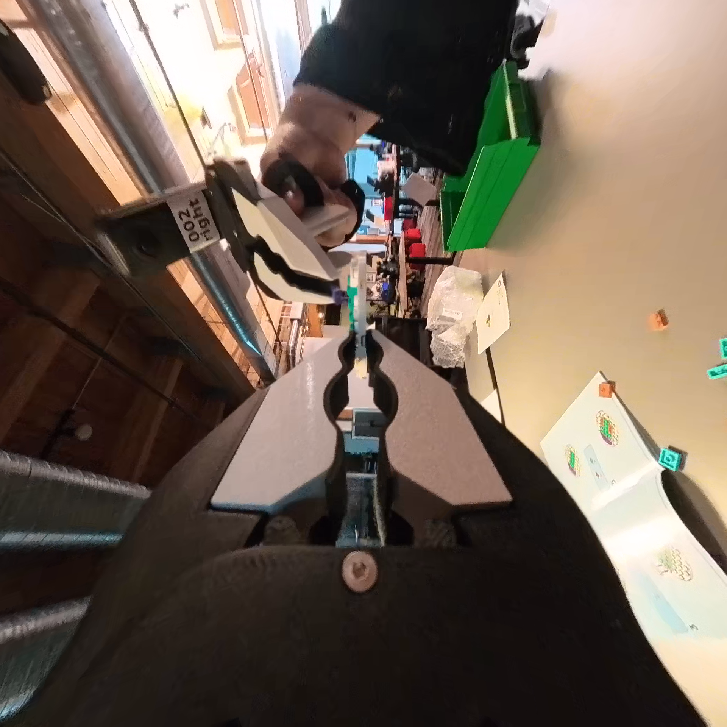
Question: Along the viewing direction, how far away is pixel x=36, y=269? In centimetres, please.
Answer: 222.4 cm

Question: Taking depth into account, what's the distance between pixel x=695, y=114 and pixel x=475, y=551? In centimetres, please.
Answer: 44.2 cm

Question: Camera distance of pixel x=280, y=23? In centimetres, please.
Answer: 446.3 cm

